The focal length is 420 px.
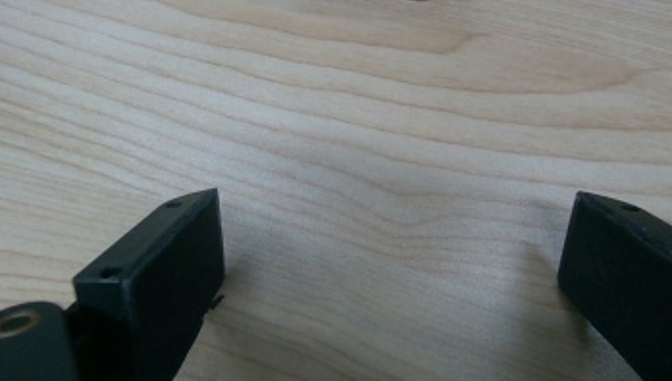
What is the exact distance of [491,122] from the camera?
0.399 ft

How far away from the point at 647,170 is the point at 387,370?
0.292 feet

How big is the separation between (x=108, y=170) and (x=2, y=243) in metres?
0.031

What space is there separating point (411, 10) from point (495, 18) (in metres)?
0.029

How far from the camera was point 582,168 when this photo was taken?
0.112 metres

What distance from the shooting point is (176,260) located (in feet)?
0.229

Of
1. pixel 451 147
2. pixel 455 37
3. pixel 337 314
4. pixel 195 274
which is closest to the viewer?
pixel 195 274

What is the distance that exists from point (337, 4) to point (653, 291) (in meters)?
0.126

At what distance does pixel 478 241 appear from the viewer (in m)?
0.104

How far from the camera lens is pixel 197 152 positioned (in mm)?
120

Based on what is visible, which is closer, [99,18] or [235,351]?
[235,351]

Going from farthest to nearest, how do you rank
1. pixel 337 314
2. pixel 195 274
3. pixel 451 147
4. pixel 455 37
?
pixel 455 37 → pixel 451 147 → pixel 337 314 → pixel 195 274

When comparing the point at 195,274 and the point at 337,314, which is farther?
the point at 337,314

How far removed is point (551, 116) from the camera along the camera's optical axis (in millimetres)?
121

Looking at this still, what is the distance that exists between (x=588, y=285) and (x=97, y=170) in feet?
0.410

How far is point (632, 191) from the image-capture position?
108mm

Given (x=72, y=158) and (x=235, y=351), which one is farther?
(x=72, y=158)

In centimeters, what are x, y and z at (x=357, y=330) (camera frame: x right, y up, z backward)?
(0.5, -3.2, -9.5)

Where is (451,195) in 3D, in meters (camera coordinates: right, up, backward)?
(0.031, -0.001, -0.111)

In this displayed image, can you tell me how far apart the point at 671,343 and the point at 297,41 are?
12.5cm

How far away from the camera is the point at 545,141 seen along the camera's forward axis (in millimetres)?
117

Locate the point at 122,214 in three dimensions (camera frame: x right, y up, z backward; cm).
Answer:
(-5.6, -0.6, -11.2)

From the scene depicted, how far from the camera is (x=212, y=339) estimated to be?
0.096 meters
